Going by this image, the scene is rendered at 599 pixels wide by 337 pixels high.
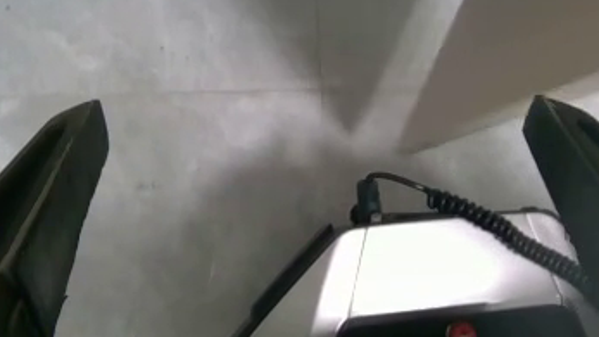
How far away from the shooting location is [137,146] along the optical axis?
2.465 ft

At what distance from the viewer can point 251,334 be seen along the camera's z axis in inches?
21.85

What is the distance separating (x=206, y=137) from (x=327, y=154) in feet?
0.564

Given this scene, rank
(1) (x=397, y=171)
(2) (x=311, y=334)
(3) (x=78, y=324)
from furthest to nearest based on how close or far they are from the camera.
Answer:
(1) (x=397, y=171) → (3) (x=78, y=324) → (2) (x=311, y=334)

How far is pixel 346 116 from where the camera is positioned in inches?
32.08

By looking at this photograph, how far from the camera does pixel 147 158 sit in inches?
29.62

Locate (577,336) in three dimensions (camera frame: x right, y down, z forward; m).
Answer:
(0.282, 0.171, 0.585)

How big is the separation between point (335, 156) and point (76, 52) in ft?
1.271

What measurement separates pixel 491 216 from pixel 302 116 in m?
0.322

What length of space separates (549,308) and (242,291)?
375 mm

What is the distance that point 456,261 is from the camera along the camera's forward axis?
1.864 feet

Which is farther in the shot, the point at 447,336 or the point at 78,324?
the point at 78,324

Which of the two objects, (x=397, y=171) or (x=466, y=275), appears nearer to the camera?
(x=466, y=275)

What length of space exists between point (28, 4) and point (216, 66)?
0.271 meters

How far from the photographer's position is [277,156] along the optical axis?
31.03 inches

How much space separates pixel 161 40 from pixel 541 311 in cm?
58.0

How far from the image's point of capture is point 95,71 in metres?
0.752

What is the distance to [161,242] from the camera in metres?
0.742

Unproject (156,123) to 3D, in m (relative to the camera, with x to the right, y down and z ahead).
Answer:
(-0.198, -0.060, 0.760)

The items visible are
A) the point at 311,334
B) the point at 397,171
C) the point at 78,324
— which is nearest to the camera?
the point at 311,334

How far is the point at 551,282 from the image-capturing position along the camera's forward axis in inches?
22.98

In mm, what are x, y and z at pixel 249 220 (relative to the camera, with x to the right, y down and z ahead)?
(-71, 72, 769)

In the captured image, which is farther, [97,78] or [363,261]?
[97,78]
